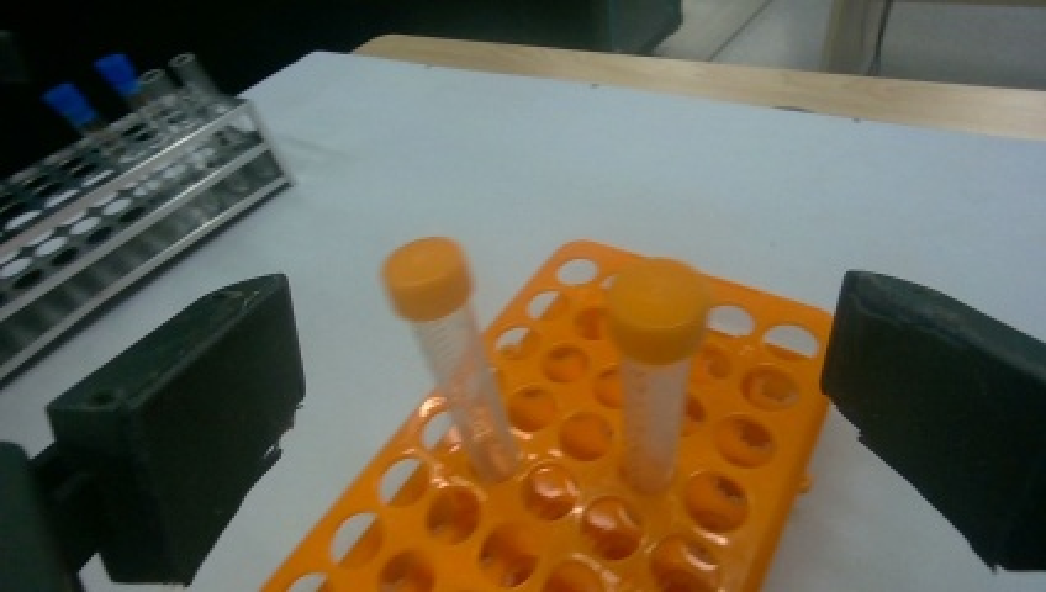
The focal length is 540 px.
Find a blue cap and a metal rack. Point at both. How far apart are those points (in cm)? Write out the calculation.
Blue cap: at (114, 67), depth ~ 33.4 cm
Metal rack: at (109, 205), depth ~ 35.5 cm
Gap across the image ~ 8.5 cm
Depth gap = 35.5 - 33.4 = 2.1 cm
Straight-line distance = sqrt(gap across the image**2 + depth gap**2) = sqrt(8.5**2 + 2.1**2) = 8.8 cm
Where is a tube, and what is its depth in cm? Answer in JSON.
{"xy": [425, 265], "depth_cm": 12.8}
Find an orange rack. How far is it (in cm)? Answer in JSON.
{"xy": [553, 531], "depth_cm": 16.0}
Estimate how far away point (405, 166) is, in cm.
42.3
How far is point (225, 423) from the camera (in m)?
0.068
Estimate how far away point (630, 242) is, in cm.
31.4
